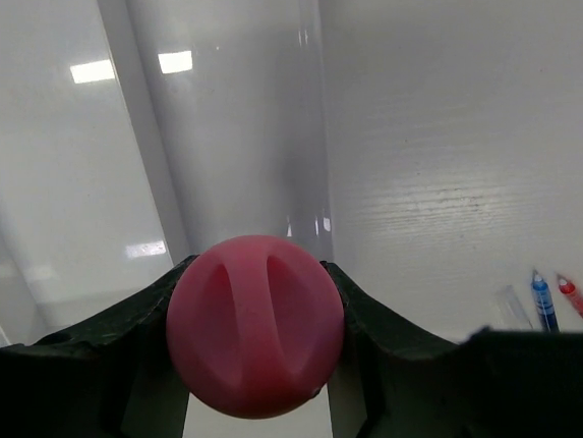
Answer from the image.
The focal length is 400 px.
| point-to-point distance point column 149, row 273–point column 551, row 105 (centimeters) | 24 |
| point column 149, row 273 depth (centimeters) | 24 |
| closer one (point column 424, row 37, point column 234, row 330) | point column 234, row 330 |
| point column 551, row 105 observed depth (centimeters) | 22 |
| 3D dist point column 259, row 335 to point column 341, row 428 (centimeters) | 3 |
